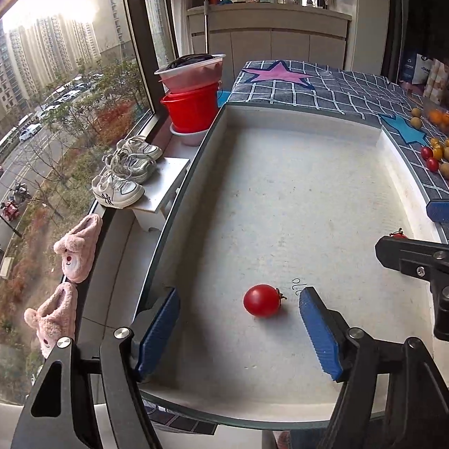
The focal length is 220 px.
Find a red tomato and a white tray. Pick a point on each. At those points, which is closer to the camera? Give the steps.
Red tomato: at (261, 300), depth ≈ 11.2 cm
White tray: at (288, 199), depth ≈ 17.7 cm
Compare the depths: 11.2 < 17.7
Closer to the camera: red tomato
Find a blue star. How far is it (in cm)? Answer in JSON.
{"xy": [408, 133], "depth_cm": 26.8}
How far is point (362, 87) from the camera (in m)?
0.402
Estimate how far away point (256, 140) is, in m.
0.232
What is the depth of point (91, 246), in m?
0.574
